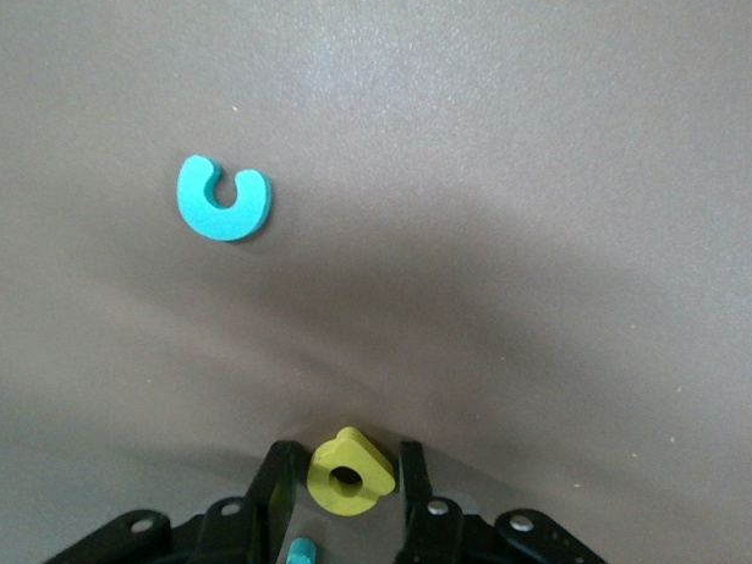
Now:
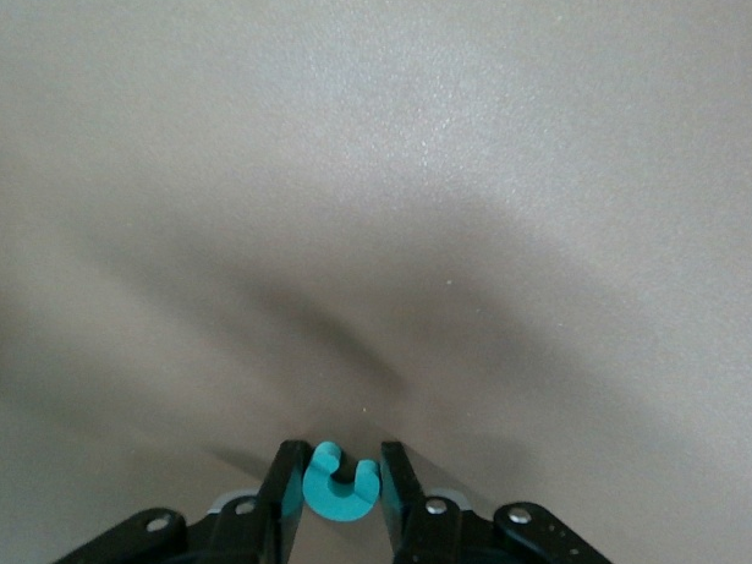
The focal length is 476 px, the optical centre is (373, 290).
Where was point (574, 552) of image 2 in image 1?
on the gripper
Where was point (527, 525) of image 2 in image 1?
on the gripper
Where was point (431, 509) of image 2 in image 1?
on the gripper
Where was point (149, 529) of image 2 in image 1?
on the gripper
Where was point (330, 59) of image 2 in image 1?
out of view
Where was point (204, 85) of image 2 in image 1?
out of view
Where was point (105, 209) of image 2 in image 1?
out of view
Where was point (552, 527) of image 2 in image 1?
on the gripper
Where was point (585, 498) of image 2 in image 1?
[502, 165]
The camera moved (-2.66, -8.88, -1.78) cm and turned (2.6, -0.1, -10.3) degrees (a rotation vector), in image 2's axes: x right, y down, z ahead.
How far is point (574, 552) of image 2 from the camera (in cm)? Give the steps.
In image 1: it moves with the camera, so can't triangulate
Depth by eye ≈ 9.8 cm
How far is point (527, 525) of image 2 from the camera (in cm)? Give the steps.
In image 1: it moves with the camera, so can't triangulate
Depth by eye ≈ 10.7 cm
